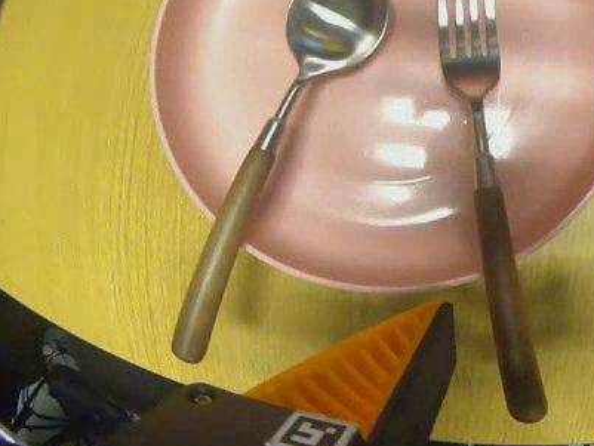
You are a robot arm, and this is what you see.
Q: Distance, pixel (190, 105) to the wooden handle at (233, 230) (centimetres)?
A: 6.9 centimetres
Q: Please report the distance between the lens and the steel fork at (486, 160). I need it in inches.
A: 6.8 inches
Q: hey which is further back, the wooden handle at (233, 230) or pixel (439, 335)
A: the wooden handle at (233, 230)
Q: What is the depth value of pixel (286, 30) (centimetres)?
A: 19.2 centimetres
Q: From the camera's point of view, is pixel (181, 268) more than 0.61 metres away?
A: nope
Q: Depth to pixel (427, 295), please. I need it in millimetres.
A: 210 millimetres
